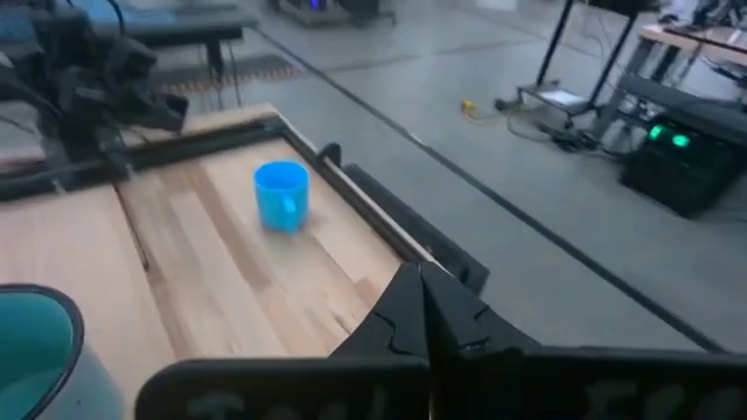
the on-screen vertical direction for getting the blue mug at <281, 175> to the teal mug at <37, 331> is down
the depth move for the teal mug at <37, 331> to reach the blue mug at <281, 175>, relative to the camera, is farther
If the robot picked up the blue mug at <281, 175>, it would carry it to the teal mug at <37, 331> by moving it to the left in the frame.
